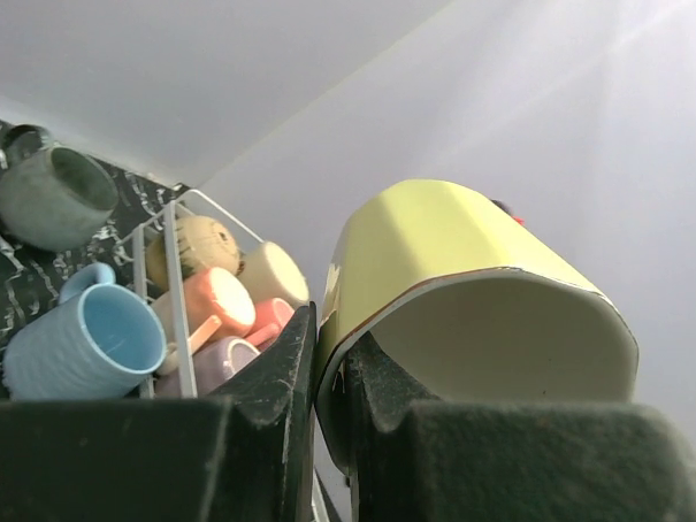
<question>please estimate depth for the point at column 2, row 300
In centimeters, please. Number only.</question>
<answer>38.9</answer>
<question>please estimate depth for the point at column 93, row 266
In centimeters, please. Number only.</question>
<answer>41.8</answer>
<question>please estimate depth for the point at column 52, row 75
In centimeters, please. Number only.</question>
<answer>53.7</answer>
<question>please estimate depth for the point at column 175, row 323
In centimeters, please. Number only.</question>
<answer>42.6</answer>
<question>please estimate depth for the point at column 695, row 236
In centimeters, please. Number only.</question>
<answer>61.0</answer>
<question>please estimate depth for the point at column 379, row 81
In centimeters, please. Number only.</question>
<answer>81.9</answer>
